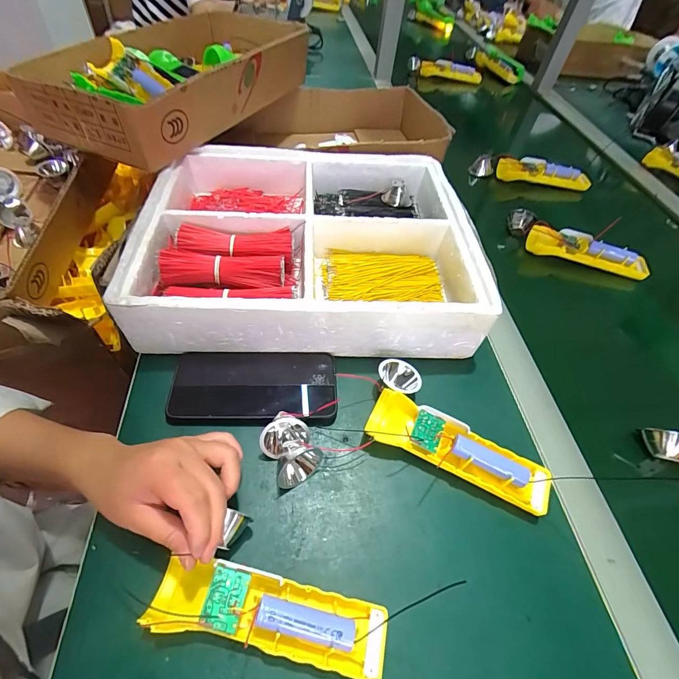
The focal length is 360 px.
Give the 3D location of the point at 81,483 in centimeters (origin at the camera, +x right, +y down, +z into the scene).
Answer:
(-19.3, 10.8, 25.5)

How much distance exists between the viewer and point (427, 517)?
12.38 inches

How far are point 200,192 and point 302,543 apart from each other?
0.480 metres

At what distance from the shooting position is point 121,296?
330mm

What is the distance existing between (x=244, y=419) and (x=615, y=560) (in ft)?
1.104

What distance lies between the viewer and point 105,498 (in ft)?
0.804

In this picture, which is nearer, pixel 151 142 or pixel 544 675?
pixel 544 675

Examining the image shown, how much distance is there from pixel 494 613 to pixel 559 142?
1312 mm

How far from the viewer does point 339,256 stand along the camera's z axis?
0.466m

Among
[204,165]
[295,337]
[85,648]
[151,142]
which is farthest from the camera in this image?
[204,165]

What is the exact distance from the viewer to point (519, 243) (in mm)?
588

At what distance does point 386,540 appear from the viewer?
29.7 cm

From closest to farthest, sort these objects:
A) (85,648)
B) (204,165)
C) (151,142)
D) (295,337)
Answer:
(85,648) → (295,337) → (151,142) → (204,165)

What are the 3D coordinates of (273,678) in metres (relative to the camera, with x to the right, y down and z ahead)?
(-0.045, 0.232, 0.234)

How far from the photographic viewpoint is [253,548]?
28.0 centimetres

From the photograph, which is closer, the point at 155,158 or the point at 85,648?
the point at 85,648

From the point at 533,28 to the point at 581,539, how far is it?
4.341ft

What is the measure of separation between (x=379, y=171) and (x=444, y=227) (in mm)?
158

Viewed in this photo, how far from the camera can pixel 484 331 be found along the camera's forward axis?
38.0 cm

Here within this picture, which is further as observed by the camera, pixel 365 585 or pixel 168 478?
pixel 365 585

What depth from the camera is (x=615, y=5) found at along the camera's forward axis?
1.165m

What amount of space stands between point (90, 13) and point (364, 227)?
2.525 meters

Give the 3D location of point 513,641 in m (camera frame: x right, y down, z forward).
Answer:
(0.127, 0.222, 0.263)
